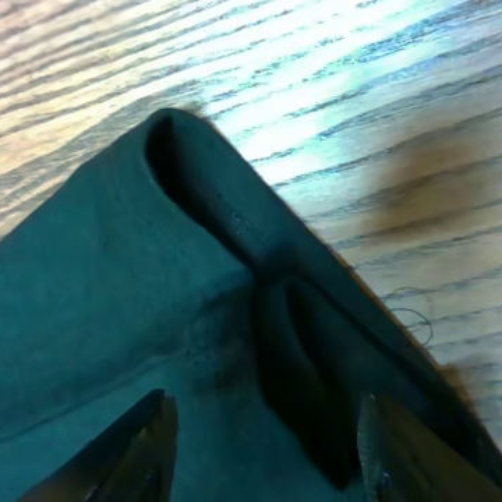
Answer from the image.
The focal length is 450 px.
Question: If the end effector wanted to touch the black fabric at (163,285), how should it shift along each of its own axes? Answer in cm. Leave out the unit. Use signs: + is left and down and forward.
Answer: (3.3, -0.1, 5.4)

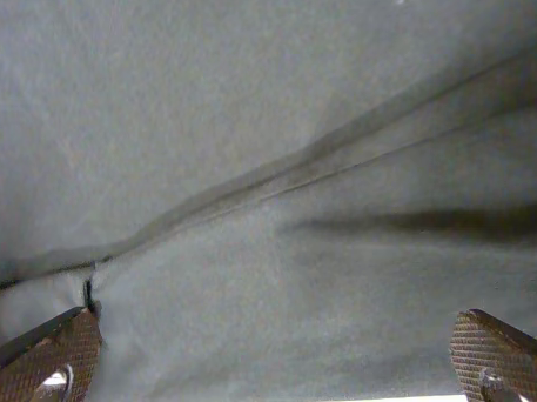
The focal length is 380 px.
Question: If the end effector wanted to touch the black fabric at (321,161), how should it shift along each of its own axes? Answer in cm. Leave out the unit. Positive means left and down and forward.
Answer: (-2.2, -0.7, 10.2)

